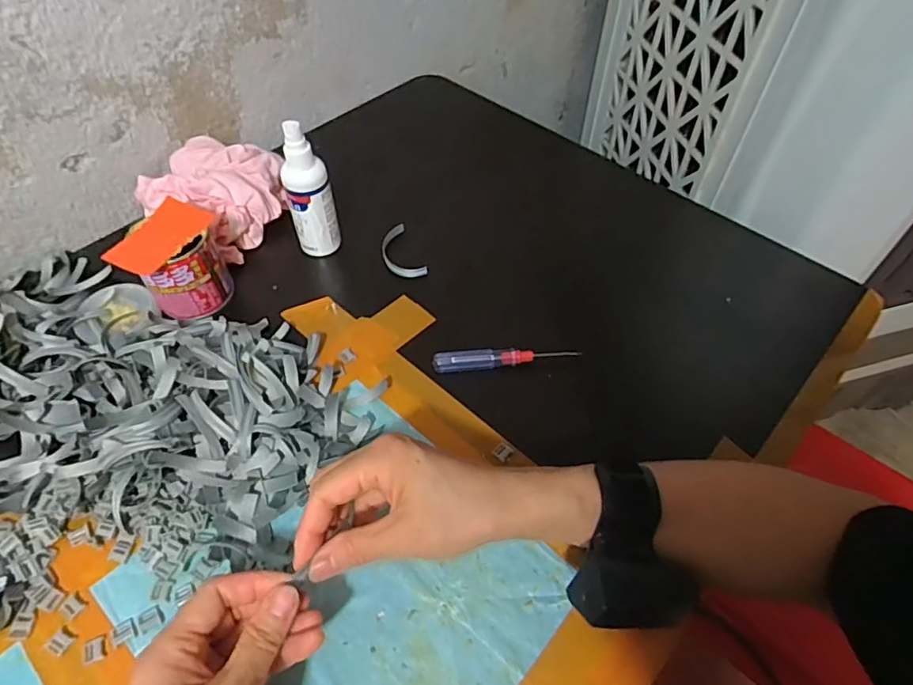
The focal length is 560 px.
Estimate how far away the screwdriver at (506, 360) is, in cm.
46.2
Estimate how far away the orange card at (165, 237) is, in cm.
45.5
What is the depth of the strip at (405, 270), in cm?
54.1
